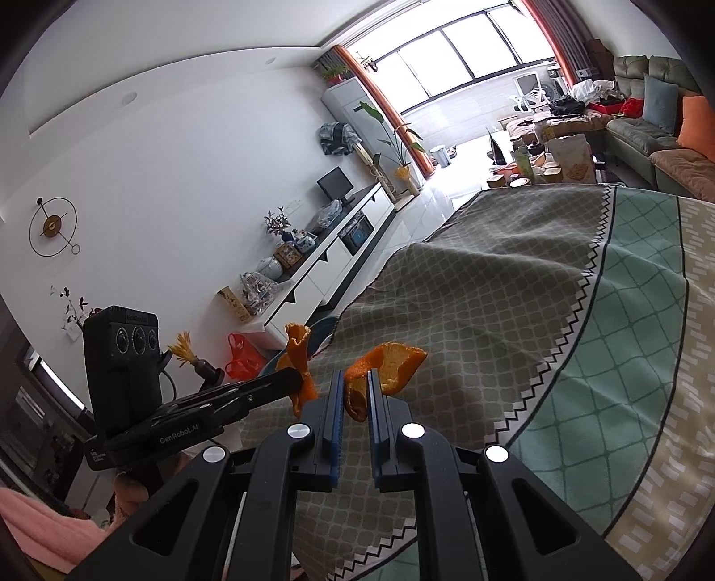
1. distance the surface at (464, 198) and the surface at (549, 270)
~2.44 meters
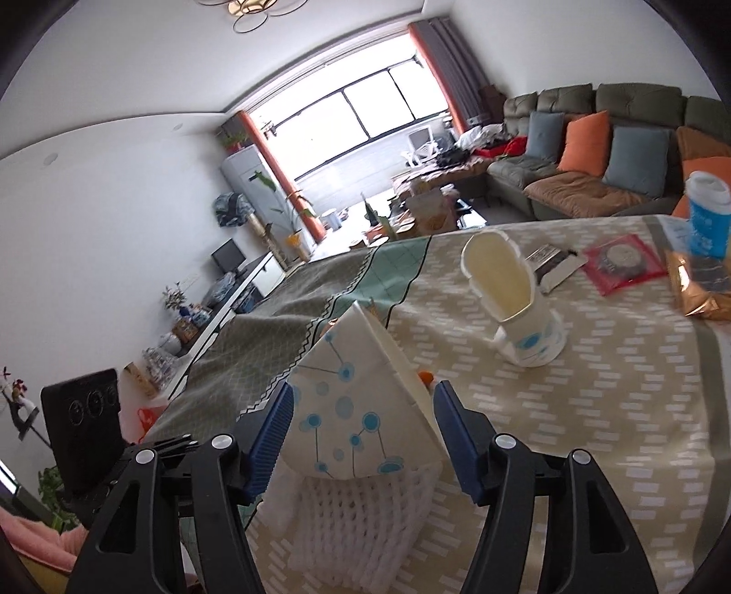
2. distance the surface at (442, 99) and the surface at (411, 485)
~5.18 meters
